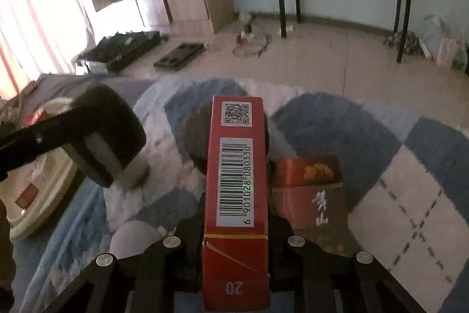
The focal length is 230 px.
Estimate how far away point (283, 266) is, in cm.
7.3
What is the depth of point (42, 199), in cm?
20.7
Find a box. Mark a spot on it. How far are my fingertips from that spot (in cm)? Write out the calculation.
Where the fingertips would meet: pixel (232, 198), depth ≈ 12.9 cm
Box: pixel (233, 256), depth ≈ 7.6 cm
Ahead = object depth − fingertip depth = 7.6 − 12.9 = -5.3 cm
Right of the fingertips ≈ 0.0 cm
Down from the fingertips ≈ 0.8 cm
Straight-line distance = √(ahead² + right² + down²) = √((-5.3)² + 0.0² + 0.8²) = 5.4 cm
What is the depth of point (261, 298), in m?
0.07
